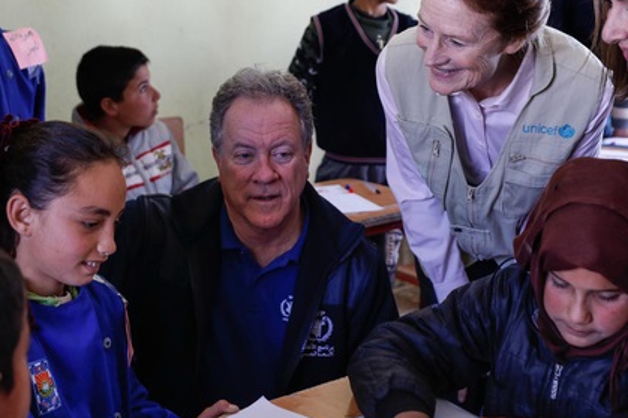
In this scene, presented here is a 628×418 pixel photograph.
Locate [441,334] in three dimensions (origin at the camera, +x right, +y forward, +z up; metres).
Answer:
(0.24, 1.67, -0.23)

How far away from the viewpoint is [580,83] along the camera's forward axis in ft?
6.69

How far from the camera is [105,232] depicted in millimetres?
1568

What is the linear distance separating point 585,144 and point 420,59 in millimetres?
431

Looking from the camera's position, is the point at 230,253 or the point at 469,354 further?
the point at 230,253

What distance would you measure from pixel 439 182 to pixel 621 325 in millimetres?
783

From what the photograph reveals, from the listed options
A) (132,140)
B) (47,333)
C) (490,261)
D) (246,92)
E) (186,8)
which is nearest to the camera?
(47,333)

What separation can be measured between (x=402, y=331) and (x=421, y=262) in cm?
67

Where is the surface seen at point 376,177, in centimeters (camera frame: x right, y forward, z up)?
(29, 420, 15)

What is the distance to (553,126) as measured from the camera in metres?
2.03

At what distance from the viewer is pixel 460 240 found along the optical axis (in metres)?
2.23

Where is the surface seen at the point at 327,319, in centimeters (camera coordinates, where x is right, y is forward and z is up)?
(3, 194, -24)

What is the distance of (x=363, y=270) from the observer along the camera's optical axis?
1.97 meters

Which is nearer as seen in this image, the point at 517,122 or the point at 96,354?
the point at 96,354

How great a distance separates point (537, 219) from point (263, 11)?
11.2 feet

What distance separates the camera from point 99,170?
5.18 ft

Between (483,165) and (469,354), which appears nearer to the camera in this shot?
(469,354)

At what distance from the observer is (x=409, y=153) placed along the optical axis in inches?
88.1

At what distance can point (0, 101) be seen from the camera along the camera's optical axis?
2.94 metres

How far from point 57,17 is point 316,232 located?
94.6 inches

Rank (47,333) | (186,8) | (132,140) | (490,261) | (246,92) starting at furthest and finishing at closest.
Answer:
1. (186,8)
2. (132,140)
3. (490,261)
4. (246,92)
5. (47,333)

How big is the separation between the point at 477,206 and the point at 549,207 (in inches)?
25.0

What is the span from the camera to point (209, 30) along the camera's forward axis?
450cm
